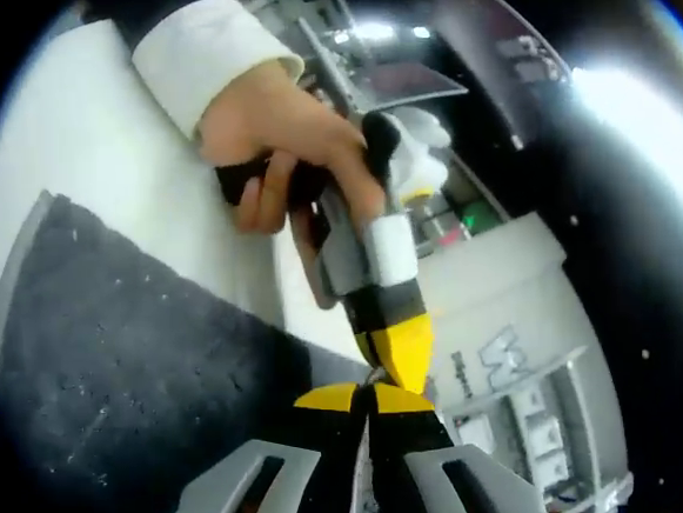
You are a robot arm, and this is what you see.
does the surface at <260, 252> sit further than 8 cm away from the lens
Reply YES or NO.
YES
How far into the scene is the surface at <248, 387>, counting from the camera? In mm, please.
103 mm
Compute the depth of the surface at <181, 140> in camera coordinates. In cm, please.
12.2 cm
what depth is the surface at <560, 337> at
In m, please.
1.761 m
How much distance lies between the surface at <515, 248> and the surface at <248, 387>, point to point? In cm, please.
292.6 cm
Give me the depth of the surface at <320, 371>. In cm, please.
17.2 cm
